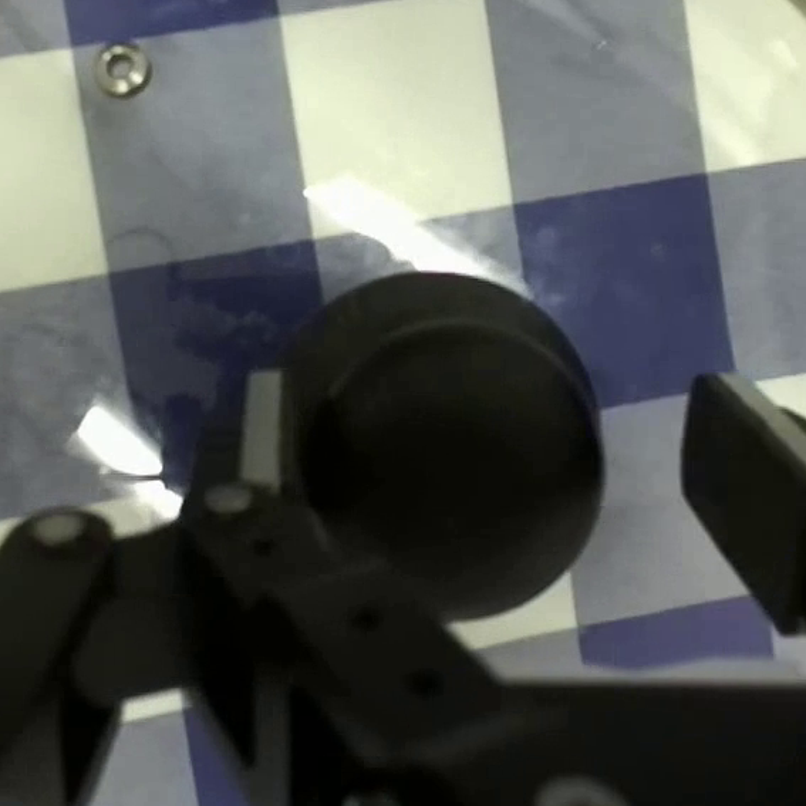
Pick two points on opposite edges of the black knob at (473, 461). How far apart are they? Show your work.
Physical size ~ 5.6 cm
Endpoints: (328, 305), (569, 565)
Apparent size = sqrt((569 - 328)**2 + (565 - 305)**2) = 355 px
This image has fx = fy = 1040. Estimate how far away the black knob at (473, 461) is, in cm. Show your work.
Depth = focal length * physical size / apparent size = 1040 * 5.6 / 355 = 16.4 cm
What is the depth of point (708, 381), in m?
0.156
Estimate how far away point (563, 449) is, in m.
0.155
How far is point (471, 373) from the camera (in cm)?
15.5
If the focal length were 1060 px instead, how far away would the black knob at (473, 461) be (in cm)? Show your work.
Depth = focal length * physical size / apparent size = 1060 * 5.6 / 355 = 16.7 cm
